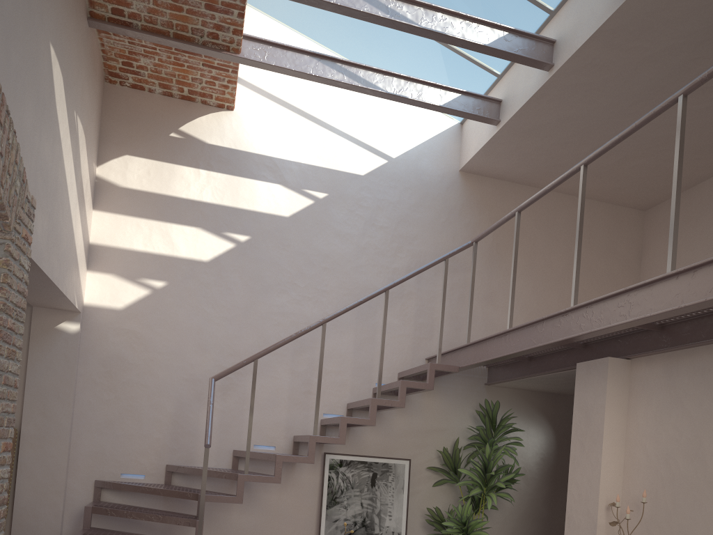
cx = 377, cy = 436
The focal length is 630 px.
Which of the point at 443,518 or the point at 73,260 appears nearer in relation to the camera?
the point at 73,260

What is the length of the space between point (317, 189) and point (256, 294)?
48.8 inches

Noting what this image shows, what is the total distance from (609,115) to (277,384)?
380 centimetres

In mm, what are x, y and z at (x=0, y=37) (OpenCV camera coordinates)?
(-1825, -1925, 3051)

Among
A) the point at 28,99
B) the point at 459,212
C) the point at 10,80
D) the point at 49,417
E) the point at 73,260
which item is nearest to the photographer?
the point at 10,80

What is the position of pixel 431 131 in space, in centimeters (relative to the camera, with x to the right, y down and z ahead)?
(56, -319, 661)

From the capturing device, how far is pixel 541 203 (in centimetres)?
696

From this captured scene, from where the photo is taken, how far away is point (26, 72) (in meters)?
3.48

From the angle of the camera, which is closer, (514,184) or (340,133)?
(340,133)

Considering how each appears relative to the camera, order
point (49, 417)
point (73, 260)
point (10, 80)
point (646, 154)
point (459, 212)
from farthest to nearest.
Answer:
point (459, 212) > point (646, 154) > point (49, 417) > point (73, 260) > point (10, 80)

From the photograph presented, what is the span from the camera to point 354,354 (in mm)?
6365

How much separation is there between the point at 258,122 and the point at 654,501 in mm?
4972

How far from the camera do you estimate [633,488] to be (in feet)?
14.5

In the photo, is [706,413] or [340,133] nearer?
[706,413]

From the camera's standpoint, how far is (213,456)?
19.6 ft

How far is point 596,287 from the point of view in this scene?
23.5 feet

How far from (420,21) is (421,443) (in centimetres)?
367

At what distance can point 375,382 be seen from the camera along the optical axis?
21.1ft

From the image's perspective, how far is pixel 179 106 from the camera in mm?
5912

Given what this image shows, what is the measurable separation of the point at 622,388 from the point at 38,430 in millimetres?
4808

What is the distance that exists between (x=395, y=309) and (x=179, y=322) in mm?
2124

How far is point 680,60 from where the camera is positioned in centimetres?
463

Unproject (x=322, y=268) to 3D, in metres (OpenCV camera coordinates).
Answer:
(-0.56, -1.67, 6.28)
